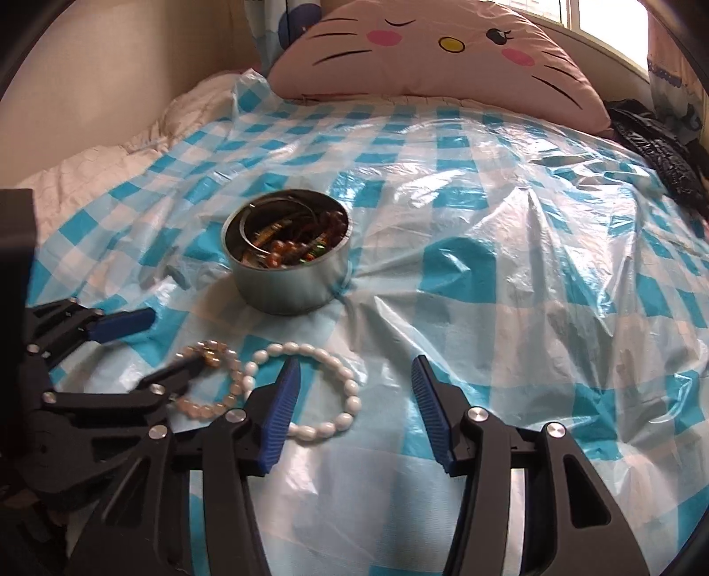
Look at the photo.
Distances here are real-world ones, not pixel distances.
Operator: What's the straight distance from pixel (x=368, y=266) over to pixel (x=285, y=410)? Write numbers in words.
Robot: One hundred forty-one millimetres.
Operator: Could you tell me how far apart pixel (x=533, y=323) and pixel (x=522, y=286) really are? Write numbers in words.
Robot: Thirty-one millimetres.
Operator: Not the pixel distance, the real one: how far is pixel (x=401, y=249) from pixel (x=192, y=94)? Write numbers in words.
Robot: Eight hundred sixty-six millimetres.
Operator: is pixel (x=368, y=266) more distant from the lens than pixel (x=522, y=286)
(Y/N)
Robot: Y.
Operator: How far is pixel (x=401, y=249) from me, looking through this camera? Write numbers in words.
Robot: Two hundred thirteen millimetres.
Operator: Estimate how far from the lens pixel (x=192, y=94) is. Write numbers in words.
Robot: Five hundred forty-seven millimetres.
